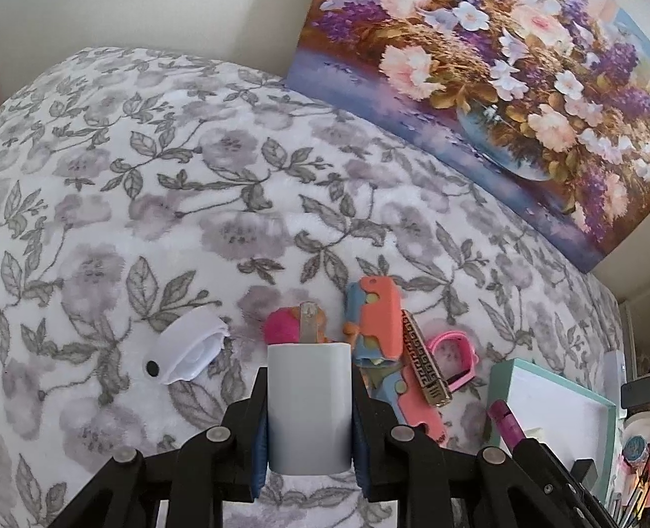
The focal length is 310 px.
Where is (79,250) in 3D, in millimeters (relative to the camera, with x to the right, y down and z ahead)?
(-207, -18, 200)

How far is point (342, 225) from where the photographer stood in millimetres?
281

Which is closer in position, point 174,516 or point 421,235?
point 174,516

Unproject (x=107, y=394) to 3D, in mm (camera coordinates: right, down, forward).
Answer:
(-151, 87, 159)

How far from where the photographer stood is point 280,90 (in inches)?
15.23

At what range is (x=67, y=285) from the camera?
0.18 m

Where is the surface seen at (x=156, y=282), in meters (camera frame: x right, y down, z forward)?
(-0.128, 0.012, 0.210)

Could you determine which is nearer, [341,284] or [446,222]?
[341,284]

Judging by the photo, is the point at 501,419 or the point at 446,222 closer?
the point at 501,419

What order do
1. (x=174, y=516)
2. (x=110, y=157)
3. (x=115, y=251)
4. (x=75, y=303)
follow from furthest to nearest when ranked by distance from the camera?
(x=110, y=157)
(x=115, y=251)
(x=75, y=303)
(x=174, y=516)

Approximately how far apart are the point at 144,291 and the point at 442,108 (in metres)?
0.40

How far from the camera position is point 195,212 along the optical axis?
0.25 m

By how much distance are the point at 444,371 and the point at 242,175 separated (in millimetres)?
262

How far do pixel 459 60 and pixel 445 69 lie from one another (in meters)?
0.02

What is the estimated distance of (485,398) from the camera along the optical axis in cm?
24.2

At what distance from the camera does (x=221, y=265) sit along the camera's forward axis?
233 millimetres

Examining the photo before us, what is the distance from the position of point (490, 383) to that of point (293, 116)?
37.3cm

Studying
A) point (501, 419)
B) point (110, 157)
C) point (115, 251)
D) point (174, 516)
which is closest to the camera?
point (174, 516)

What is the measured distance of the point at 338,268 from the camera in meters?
0.26

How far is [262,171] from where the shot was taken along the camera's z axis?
29.4cm

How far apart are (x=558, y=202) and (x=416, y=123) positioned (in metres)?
0.25

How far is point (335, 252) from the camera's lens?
0.885 feet

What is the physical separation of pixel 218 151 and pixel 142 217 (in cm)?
11.0
